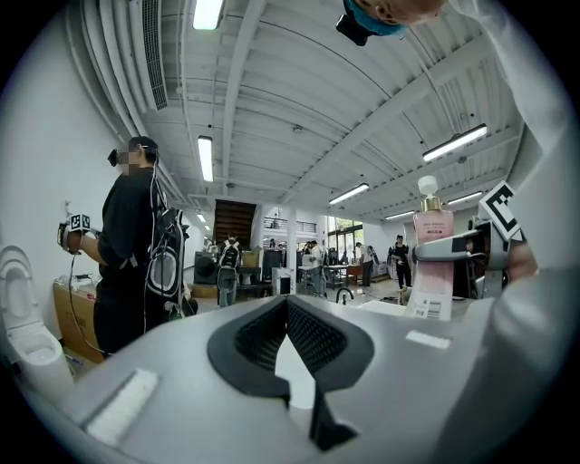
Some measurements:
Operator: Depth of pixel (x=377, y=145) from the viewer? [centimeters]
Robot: about 189.7cm
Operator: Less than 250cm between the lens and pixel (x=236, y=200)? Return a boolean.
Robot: false
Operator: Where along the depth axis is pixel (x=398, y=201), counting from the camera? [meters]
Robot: about 4.087m
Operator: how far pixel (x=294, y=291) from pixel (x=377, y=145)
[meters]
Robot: about 3.775m
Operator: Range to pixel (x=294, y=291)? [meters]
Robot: about 3.485m
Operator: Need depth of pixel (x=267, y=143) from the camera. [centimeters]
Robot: about 203.9cm
